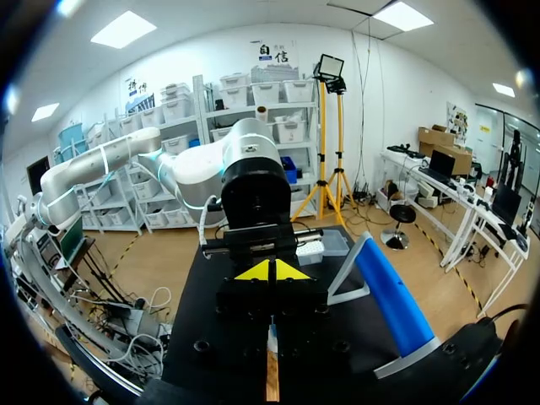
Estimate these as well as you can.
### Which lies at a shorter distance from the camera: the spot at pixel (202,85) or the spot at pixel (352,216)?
The spot at pixel (202,85)

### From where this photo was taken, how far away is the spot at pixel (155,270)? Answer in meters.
1.51m

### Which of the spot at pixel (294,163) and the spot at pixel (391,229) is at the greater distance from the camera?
The spot at pixel (294,163)

